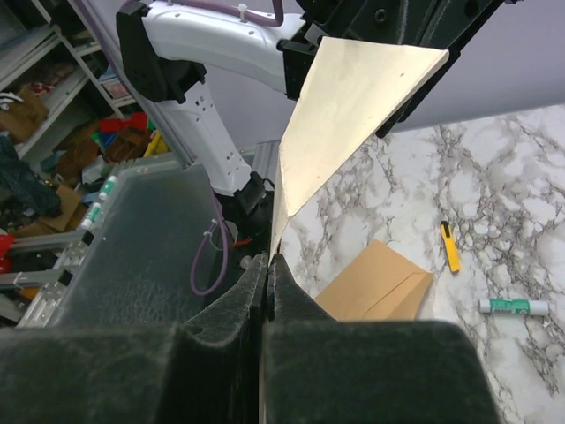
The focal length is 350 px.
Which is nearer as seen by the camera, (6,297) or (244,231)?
(244,231)

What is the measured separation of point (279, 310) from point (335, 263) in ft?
1.818

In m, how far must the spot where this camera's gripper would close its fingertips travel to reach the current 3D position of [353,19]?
0.136

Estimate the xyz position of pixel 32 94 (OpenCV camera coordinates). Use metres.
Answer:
(-1.535, -0.730, 2.073)

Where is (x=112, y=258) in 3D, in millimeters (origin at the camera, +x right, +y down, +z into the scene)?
(-413, 105, 824)

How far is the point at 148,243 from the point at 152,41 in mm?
526

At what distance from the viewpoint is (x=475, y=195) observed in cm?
62.7

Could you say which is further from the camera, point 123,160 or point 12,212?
point 123,160

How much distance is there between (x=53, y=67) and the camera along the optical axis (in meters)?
2.442

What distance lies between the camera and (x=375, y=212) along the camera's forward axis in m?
0.674

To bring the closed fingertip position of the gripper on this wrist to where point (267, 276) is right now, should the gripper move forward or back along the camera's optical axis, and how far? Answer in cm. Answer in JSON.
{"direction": "back", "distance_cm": 3.7}

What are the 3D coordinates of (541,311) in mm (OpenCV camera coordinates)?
(347, 131, 462)

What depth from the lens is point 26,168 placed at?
186.9 cm

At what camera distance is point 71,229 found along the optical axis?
6.812ft

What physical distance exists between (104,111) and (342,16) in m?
3.145

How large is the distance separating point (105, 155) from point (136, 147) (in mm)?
217

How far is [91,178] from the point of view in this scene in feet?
7.358

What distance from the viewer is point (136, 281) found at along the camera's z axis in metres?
0.746

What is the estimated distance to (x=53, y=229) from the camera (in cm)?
198.6

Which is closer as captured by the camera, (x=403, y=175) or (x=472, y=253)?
(x=472, y=253)

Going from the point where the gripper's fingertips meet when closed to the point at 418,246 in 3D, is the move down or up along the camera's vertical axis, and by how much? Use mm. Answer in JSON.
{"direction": "down", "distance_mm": 35}

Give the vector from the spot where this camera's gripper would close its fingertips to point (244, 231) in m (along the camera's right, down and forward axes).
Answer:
(-0.076, 0.015, 0.545)

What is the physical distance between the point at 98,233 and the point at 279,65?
2.553 feet

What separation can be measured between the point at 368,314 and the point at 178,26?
0.471m

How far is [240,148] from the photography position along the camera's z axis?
952 millimetres

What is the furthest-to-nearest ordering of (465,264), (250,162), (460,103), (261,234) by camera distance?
(250,162)
(460,103)
(261,234)
(465,264)

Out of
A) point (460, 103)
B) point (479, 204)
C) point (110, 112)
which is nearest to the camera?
point (479, 204)
